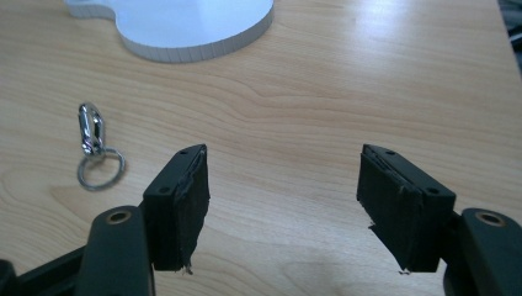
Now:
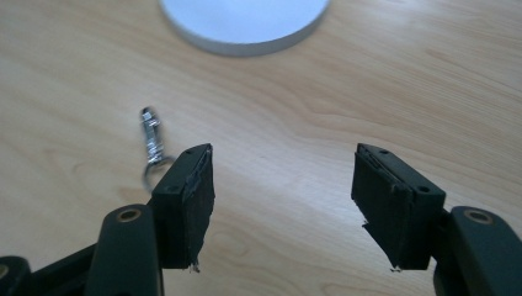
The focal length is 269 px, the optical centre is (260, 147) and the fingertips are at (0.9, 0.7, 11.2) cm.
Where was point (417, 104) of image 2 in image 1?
[368, 78]
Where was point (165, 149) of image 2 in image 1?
[105, 144]
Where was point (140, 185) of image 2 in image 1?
[76, 182]
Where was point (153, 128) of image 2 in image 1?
[93, 123]
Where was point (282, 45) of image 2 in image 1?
[231, 46]
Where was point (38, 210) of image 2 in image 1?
out of view
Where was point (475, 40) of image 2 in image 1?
[415, 25]
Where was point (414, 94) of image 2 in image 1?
[363, 70]
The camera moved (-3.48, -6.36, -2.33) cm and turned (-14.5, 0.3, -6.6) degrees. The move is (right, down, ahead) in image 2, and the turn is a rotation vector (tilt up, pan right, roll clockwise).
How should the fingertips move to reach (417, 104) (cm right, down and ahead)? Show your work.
In image 1: (368, 78)
Lens distortion: small
Without the rotation = (368, 78) rotated by (14.5, -0.3, 6.6) degrees = (389, 14)
Disparity in y = 14 - 104 = -90 px
Pixels from centre = 14 - 147 = -133 px
Depth = (focal length · move down - pixels from centre · move ahead) / disparity = (269 · (-6.36) - (-133) · (-2.33)) / (-90) = (-1710.84 - 309.89) / (-90) = -2020.73 / (-90) = 22.5 cm
Right of the camera ≈ 13.3 cm
Down from the camera ≈ -3.7 cm
Offset = (right, down, depth) - fingertips = (13.3, -3.7, 22.5) - (0.9, 0.7, 11.2) = (12.4, -4.4, 11.3) cm
Is that point where the fingertips would close? no
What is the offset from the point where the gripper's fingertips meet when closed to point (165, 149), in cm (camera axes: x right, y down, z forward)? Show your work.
In image 1: (105, 144)
Lens distortion: small
Without the rotation = (105, 144) rotated by (14.5, -0.3, 6.6) degrees = (102, 55)
Disparity in y = 55 - 149 = -94 px
Pixels from centre = 55 - 147 = -92 px
Depth = (focal length · move down - pixels from centre · move ahead) / disparity = (269 · (-6.36) - (-92) · (-2.33)) / (-94) = (-1710.84 - 214.36) / (-94) = -1925.2 / (-94) = 20.5 cm
Right of the camera = (x - centre x) · depth / focal length = (165 - 260) · 20.5 / 269 = -7.2 cm
Down from the camera = (y - centre y) · depth / focal length = (149 - 147) · 20.5 / 269 = 0.2 cm
Offset = (right, down, depth) - fingertips = (-7.2, 0.2, 20.5) - (0.9, 0.7, 11.2) = (-8.1, -0.5, 9.3) cm
Is that point where the fingertips would close? no
